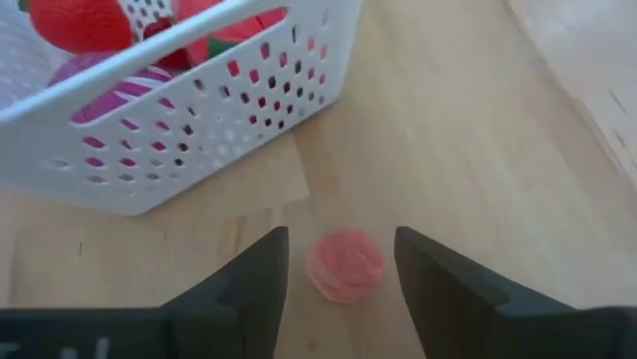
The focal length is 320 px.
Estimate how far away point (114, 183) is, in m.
0.117
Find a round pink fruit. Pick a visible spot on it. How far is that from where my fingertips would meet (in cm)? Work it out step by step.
Where the fingertips would meet: at (347, 236), depth ~ 10.9 cm
Round pink fruit: at (346, 264), depth ~ 13.7 cm
Ahead = object depth - fingertip depth = 13.7 - 10.9 = 2.8 cm
Right of the fingertips ~ 0.2 cm
Down from the fingertips ~ 1.7 cm
Total distance = sqrt(ahead**2 + right**2 + down**2) = sqrt(2.8**2 + 0.2**2 + 1.7**2) = 3.3 cm
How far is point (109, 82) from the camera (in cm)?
7.7
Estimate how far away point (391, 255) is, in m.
0.138
